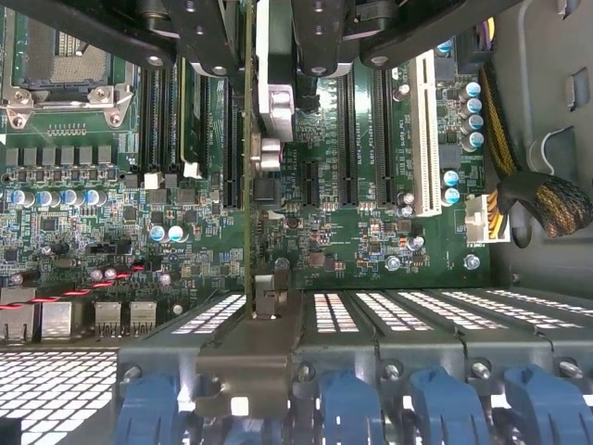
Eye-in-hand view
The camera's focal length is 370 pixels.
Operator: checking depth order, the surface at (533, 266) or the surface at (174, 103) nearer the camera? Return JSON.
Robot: {"answer": "surface at (533, 266)"}
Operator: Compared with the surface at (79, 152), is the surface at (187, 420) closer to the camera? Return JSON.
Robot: {"answer": true}
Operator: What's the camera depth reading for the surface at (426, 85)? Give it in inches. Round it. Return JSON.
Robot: {"answer_in": 7}
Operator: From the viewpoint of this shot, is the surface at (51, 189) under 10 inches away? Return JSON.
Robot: {"answer": true}
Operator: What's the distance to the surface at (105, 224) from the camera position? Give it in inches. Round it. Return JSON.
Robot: {"answer_in": 8}
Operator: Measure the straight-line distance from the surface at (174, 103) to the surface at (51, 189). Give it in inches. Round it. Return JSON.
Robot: {"answer_in": 3}
